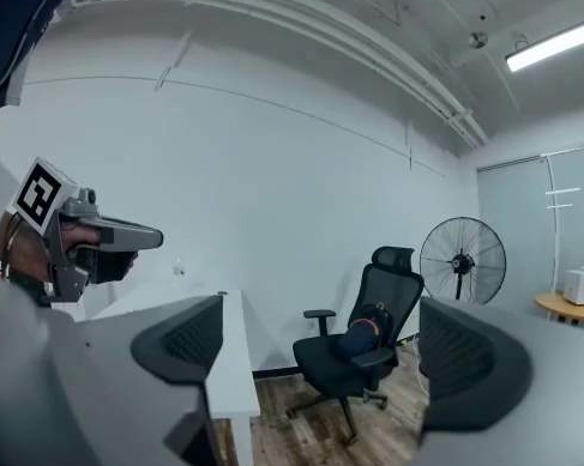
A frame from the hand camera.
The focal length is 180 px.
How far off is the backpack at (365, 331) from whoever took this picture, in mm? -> 971 mm
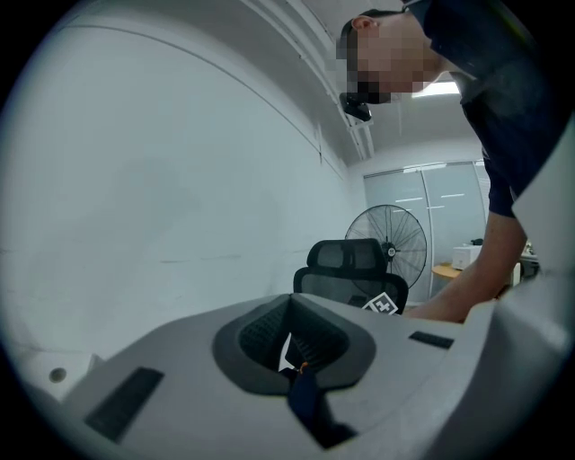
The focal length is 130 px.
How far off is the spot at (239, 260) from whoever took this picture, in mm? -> 594 mm
